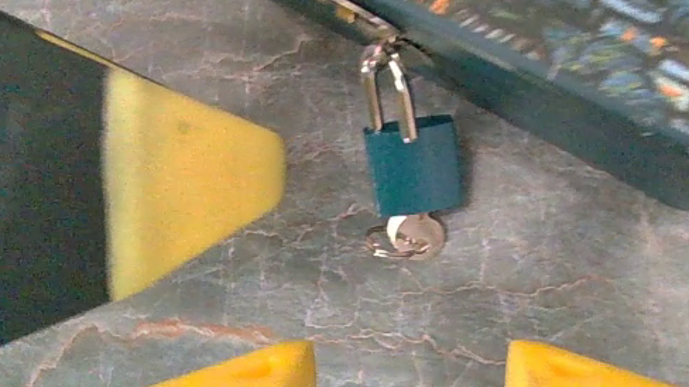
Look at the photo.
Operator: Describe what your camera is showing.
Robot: A teal padlock with a key in it is attached to the edge of a dark-framed object with a speckled, colourful surface, over a grey veined surface with yellow parts at the left and bottom.
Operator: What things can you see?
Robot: I can see a teal padlock with a key and a ring, a dark-edged object with a multicoloured surface, a yellow and black piece, and two yellow gripper tips, on a grey stone-like surface.
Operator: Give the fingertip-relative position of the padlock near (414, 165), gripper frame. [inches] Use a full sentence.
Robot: Getting the fingertips onto the padlock near (414, 165) requires moving 0.0 in to the right, 0.2 in up and 2.5 in forward.
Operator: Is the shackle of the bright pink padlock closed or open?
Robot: The padlock isn't bright pink; its body is dark teal.
